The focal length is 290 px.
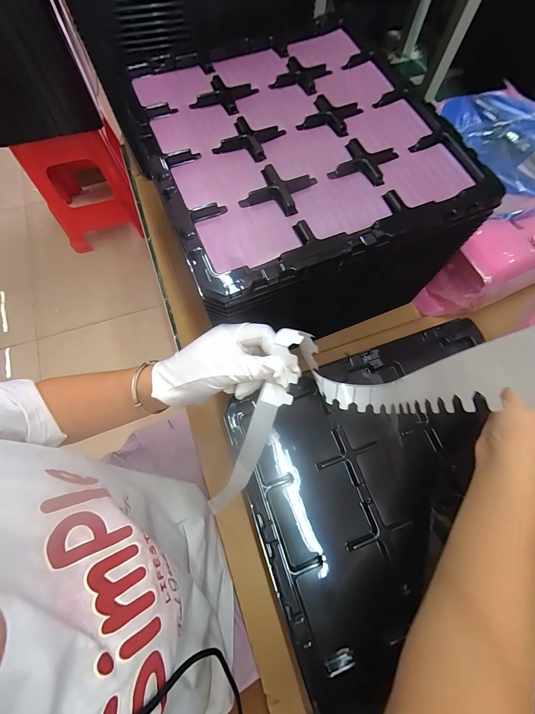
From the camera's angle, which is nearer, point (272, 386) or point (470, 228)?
point (272, 386)

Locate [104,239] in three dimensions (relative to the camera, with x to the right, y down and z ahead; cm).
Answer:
(-78.2, -56.1, 138.2)

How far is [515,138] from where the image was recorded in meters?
0.406

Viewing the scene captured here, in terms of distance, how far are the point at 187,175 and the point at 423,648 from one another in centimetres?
48.5

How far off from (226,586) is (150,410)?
1.087 ft

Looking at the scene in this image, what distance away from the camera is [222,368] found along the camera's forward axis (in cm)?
27.1

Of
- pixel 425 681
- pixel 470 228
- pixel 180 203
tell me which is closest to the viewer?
pixel 425 681

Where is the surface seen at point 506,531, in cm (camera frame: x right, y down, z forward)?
(18.7, 13.7, 22.7)

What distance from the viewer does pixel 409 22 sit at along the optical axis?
27.53 inches

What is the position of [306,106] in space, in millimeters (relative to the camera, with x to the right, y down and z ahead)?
(47, -304, 349)

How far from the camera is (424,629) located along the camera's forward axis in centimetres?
22.9

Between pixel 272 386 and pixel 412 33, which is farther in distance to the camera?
pixel 412 33

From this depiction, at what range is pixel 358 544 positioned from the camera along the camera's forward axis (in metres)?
0.297

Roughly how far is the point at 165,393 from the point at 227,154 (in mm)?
276

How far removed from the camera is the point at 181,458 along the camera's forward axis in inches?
19.95

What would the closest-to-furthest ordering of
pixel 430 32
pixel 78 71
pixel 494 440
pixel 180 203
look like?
pixel 494 440
pixel 180 203
pixel 430 32
pixel 78 71

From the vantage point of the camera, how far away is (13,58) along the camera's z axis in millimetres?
822

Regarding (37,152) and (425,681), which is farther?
(37,152)

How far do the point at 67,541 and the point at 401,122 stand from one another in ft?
1.752

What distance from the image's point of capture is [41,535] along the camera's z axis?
21.4cm

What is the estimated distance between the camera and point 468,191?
305 millimetres

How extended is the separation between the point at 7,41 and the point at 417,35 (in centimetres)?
108.8

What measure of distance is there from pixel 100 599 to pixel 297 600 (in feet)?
0.566
